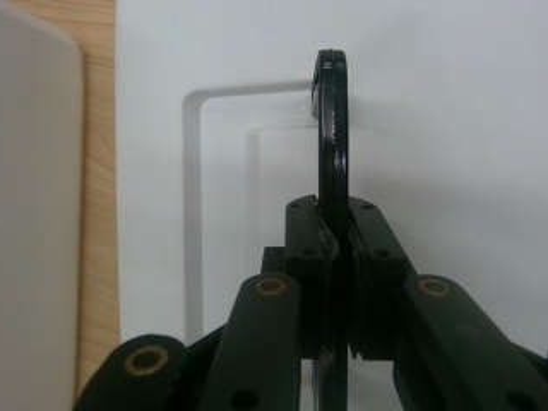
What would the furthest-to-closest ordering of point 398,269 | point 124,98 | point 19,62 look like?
1. point 124,98
2. point 19,62
3. point 398,269

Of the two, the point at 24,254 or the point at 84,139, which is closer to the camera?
the point at 24,254

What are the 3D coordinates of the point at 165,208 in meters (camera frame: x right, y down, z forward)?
(-0.053, 0.001, 0.187)

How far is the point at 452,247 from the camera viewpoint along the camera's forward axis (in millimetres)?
149

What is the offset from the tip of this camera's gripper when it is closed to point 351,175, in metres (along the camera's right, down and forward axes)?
(0.018, -0.019, 0.048)

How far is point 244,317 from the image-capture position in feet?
0.208

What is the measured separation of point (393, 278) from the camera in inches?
2.89

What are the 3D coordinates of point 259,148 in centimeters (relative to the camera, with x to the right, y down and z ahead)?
(-0.6, -2.6, 17.2)

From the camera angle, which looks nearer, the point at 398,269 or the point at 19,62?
the point at 398,269

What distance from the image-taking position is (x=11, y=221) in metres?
0.166

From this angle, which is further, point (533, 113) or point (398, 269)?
point (533, 113)

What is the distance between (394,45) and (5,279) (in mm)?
192

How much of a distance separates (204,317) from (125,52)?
0.137m

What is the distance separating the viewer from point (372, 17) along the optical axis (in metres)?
0.153

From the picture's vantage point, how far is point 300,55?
16.2cm

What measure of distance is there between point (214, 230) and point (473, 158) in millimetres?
119

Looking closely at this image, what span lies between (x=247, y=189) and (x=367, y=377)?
3.87 inches

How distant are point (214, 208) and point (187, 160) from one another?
27 mm

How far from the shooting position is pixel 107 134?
0.199 meters

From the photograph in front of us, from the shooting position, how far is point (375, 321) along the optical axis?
0.075m

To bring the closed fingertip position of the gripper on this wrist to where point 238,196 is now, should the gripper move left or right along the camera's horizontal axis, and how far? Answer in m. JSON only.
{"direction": "left", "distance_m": 0.032}

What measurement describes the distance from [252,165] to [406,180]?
6.9 centimetres

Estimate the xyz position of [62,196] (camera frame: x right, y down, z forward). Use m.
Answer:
(-0.104, -0.005, 0.191)

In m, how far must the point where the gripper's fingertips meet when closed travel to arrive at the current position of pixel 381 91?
0.074

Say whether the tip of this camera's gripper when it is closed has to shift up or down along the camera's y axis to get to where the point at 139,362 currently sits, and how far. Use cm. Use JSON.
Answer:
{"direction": "down", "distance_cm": 1.7}

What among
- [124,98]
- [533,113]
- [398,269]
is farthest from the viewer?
[124,98]

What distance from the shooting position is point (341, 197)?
8.9 centimetres
